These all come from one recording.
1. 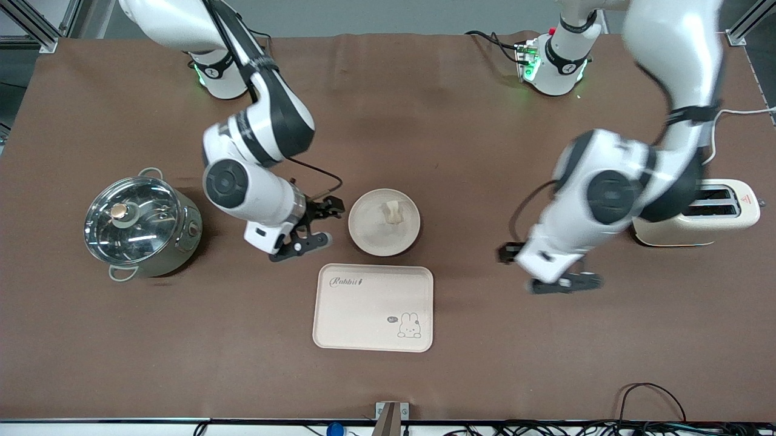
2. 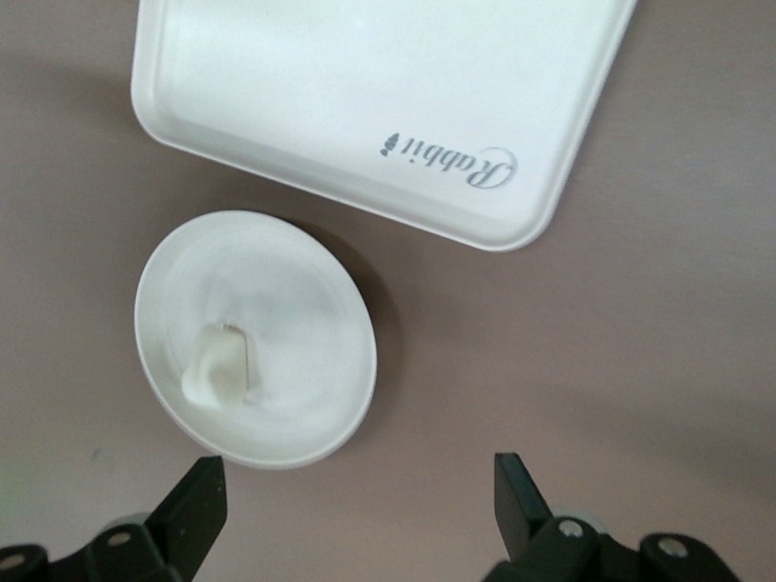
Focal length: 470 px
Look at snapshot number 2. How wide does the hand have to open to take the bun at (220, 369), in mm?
46
